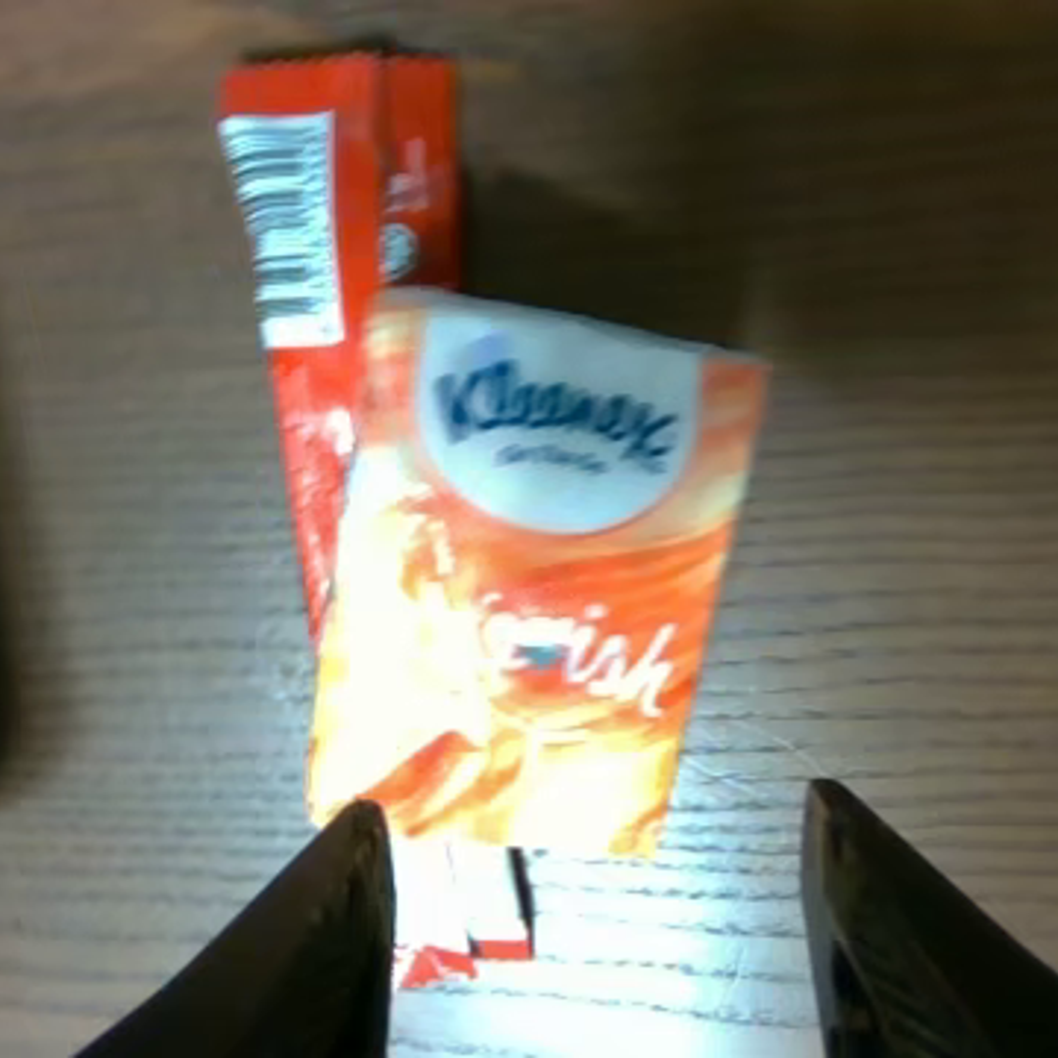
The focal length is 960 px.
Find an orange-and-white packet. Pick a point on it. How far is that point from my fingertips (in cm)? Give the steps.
Where the fingertips would meet: pixel (574, 874), depth ≈ 9.5 cm
Orange-and-white packet: pixel (548, 480), depth ≈ 11.1 cm
Ahead = object depth - fingertip depth = 11.1 - 9.5 = 1.6 cm
Right of the fingertips ≈ -0.3 cm
Down from the fingertips ≈ -4.0 cm
Straight-line distance = √(ahead² + right² + down²) = √(1.6² + (-0.3)² + (-4.0)²) = 4.3 cm
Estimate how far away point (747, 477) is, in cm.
15.1
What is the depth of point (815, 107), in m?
0.137
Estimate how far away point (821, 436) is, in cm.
14.9
